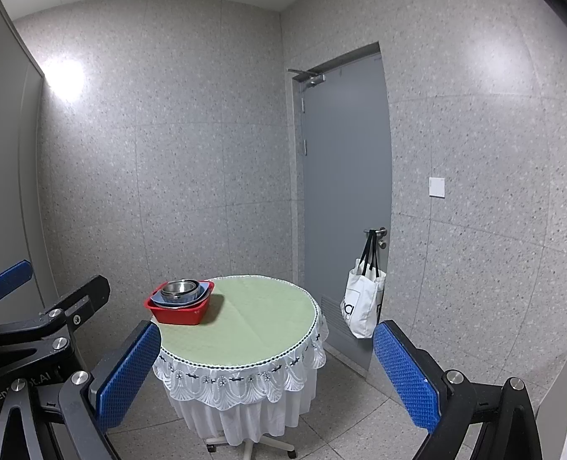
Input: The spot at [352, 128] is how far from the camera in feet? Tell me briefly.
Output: 4.9 feet.
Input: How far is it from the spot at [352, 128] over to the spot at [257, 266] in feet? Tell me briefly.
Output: 4.1 feet or so.
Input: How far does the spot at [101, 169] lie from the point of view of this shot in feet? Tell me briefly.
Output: Approximately 4.3 feet.
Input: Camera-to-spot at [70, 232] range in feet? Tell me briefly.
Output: Somewhere near 4.0 feet.
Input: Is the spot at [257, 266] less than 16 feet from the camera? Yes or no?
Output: Yes
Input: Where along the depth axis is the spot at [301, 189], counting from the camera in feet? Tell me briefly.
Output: 6.8 feet or so.
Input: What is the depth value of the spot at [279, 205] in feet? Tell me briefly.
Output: Around 6.6 feet.
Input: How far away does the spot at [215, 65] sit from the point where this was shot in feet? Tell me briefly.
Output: 5.2 feet, roughly.
